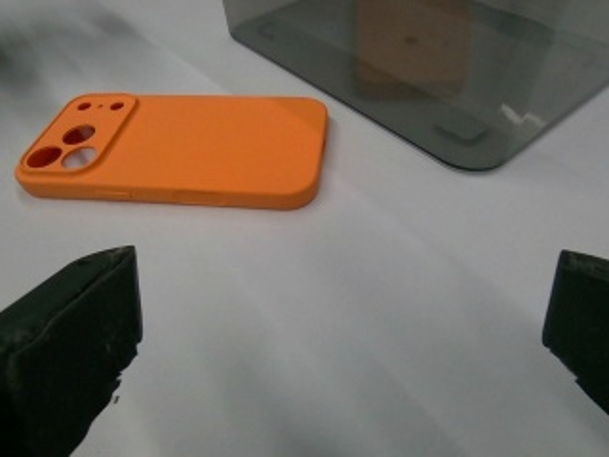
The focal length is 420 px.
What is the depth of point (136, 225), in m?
0.19
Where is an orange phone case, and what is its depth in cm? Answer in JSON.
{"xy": [193, 149], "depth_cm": 20.4}
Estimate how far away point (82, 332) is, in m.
0.06
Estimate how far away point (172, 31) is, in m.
0.32
